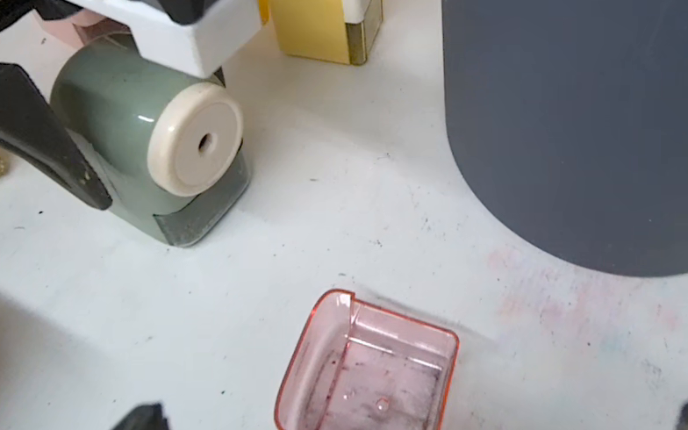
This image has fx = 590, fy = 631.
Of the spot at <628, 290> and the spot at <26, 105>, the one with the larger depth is the spot at <628, 290>.
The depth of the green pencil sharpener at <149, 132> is 25.1 cm.
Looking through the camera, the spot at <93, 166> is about 27.7 cm away.
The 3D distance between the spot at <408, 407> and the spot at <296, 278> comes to 7.9 cm.
